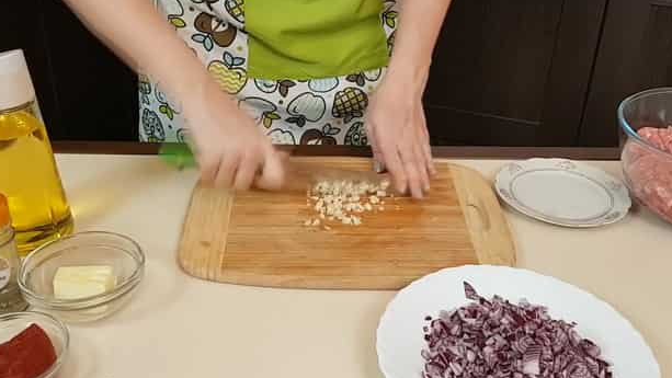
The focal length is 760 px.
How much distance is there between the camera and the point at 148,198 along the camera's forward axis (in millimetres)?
964

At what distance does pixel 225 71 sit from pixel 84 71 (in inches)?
42.4

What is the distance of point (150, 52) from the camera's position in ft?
2.84

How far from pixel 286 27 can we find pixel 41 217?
0.45 meters

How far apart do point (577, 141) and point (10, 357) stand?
1.57 metres

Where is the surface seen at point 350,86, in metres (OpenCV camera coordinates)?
(0.02, -0.16, 1.18)

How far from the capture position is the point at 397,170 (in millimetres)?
968

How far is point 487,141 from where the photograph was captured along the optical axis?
204 cm

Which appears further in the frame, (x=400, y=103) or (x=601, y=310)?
(x=400, y=103)

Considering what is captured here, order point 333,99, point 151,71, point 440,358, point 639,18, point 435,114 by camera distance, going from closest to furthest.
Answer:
point 440,358 → point 151,71 → point 333,99 → point 639,18 → point 435,114

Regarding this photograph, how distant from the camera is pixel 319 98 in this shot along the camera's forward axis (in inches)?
45.8

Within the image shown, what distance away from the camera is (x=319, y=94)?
3.81 ft

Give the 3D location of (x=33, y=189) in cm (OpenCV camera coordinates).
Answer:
(-33, 0, 83)

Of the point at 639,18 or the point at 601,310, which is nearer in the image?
the point at 601,310

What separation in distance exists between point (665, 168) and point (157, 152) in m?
0.66

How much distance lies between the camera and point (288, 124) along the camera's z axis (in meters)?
1.19

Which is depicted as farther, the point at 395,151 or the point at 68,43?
the point at 68,43

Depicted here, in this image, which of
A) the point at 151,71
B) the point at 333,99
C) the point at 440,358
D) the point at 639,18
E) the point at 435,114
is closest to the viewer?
the point at 440,358

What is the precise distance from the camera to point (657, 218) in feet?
3.15

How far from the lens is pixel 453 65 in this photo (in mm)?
1967

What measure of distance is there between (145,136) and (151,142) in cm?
18

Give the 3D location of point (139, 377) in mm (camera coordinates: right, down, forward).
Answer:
(-180, 173, 706)

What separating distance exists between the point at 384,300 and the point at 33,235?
1.28ft
